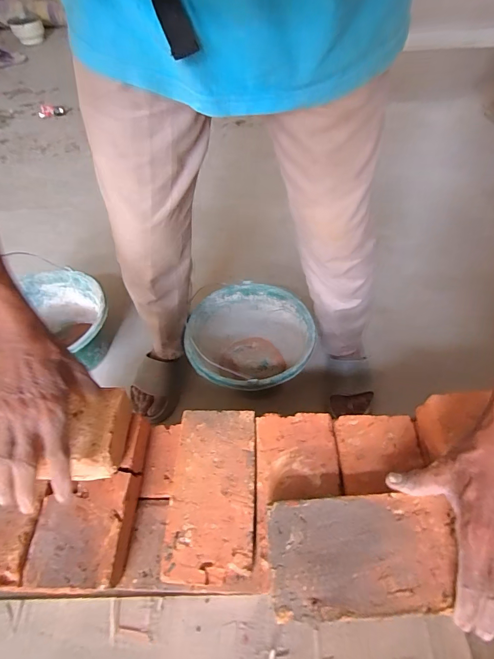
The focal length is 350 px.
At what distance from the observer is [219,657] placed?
579 millimetres

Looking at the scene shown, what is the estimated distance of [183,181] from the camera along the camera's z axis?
473 millimetres

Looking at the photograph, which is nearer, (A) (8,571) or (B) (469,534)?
(B) (469,534)

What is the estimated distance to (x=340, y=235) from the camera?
1.646 feet

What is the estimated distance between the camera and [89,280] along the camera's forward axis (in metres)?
0.85

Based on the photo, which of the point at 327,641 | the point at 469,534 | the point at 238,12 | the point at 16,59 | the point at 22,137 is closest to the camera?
the point at 469,534

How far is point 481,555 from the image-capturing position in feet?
0.92

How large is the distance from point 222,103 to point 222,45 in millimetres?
49

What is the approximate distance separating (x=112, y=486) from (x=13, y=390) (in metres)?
0.17

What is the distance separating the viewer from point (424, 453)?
0.42 m

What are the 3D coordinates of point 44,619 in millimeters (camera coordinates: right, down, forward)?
(-353, 505, 610)

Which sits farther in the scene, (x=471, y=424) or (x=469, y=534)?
(x=471, y=424)

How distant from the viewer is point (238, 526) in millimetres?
392

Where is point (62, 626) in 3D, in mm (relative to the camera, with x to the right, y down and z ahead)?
(-322, 517, 610)

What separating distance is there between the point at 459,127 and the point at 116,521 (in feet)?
6.01

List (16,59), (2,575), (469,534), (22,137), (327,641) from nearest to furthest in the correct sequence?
1. (469,534)
2. (2,575)
3. (327,641)
4. (22,137)
5. (16,59)

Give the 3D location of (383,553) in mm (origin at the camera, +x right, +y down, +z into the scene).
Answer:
(126, 207, 324)

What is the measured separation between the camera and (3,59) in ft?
6.73

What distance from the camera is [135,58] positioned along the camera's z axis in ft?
1.14

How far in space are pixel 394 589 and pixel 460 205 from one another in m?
1.42

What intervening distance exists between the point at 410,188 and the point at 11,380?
1.51 metres

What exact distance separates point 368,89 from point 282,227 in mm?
821

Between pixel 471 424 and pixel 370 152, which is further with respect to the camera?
pixel 370 152
